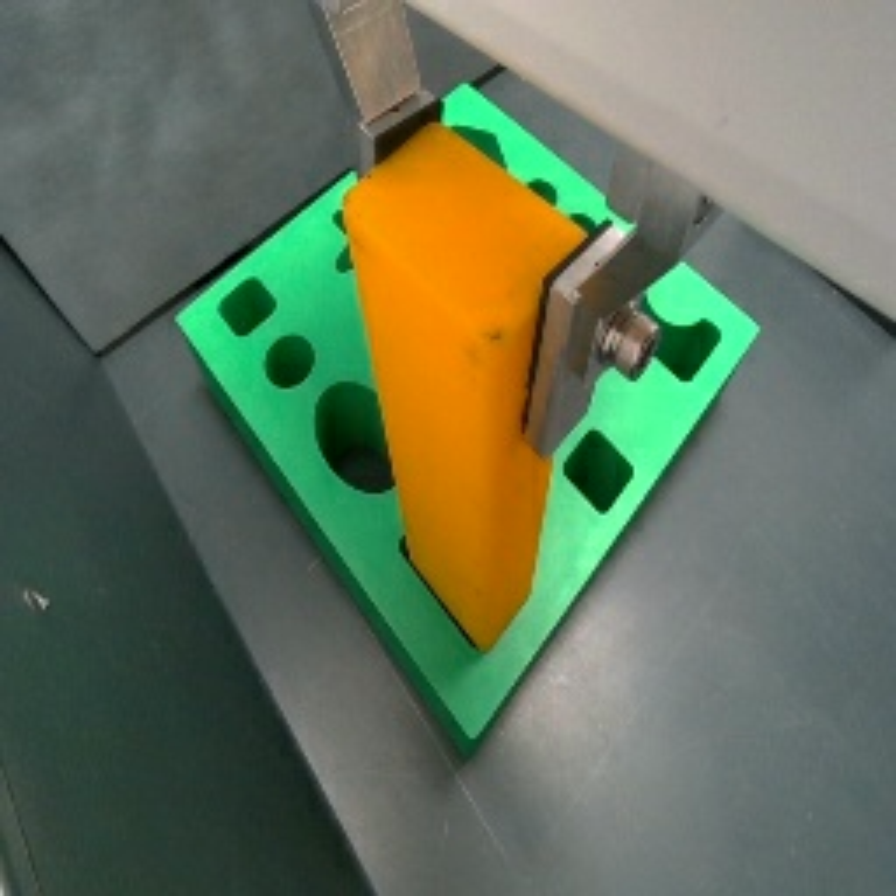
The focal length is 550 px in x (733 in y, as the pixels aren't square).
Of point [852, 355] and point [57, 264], point [852, 355] is lower.
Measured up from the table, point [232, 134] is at 4 cm.
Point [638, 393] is 5 cm above the table.
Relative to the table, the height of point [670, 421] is 5 cm.
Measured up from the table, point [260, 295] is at 4 cm.
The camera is 28 cm above the table.
